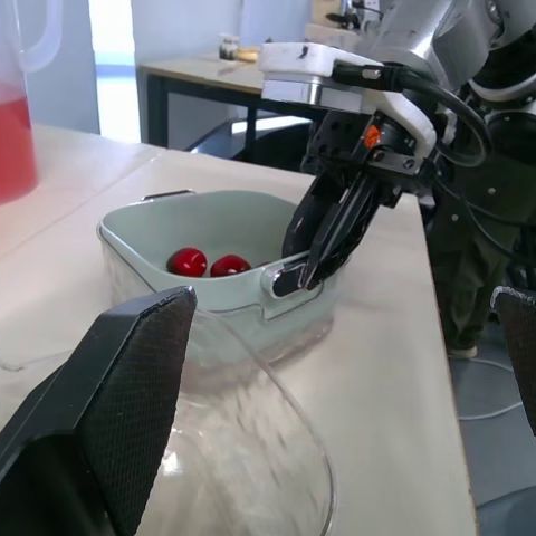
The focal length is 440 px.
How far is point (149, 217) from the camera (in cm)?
35.1
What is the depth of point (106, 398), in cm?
6.1
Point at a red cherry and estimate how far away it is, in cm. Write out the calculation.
Position in the image: (187, 262)
Endpoints: (168, 262), (206, 262)
Span in pixels = 206 - 168 = 38 px
Physical span ≈ 2.8 cm
Depth = focal length · physical span / span in pixels = 440 · 2.8 / 38 = 32.4 cm
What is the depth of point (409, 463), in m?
0.270
